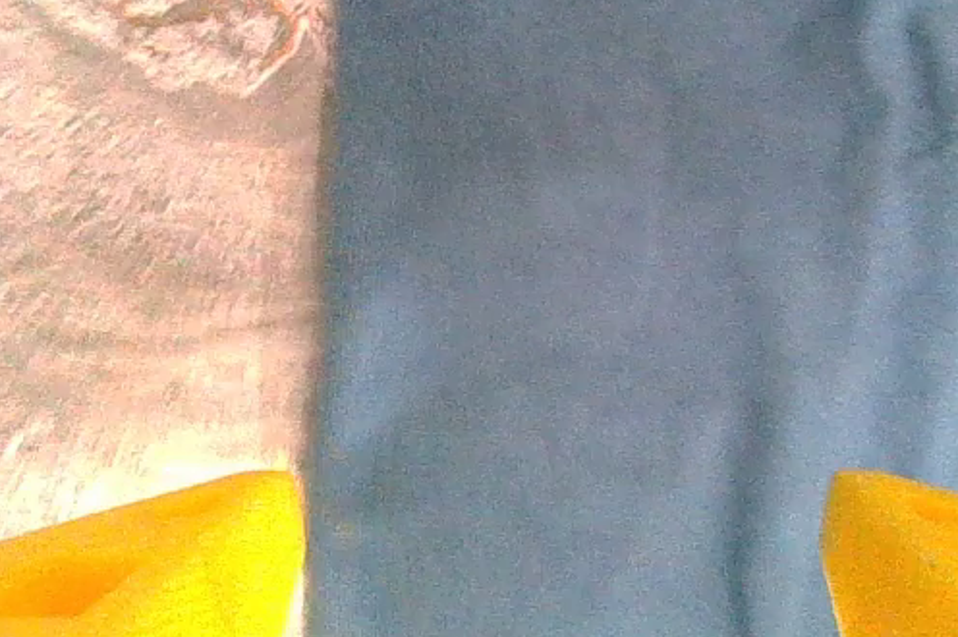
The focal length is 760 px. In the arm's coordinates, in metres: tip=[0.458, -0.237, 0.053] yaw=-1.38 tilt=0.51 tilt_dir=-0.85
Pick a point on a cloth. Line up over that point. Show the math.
Cloth: pixel (744, 174)
Going straight down, the gripper lands at: (459, 397)
Gap right in the picture ≈ 0.057 m
Gap up in the picture ≈ 0.035 m
Picture right, in the arm's axes = (cos(yaw), sin(yaw)) = (cos(-1.38), sin(-1.38)) = (0.190, -0.982)
Picture up, in the arm's axes = (-sin(yaw), cos(yaw)) = (0.982, 0.190)
Move = gap right · picture right + gap up · picture up = 0.057 · (0.190, -0.982) + 0.035 · (0.982, 0.190) = (0.045, -0.049) m
New position = tip + move = (0.458, -0.237) + (0.045, -0.049) = (0.503, -0.286) m
Distance to move = √(0.045² + (-0.049)²) = 0.067 m
Lined up before moving (within 0.02 m)? 0.067 ≥ 0.02, so no
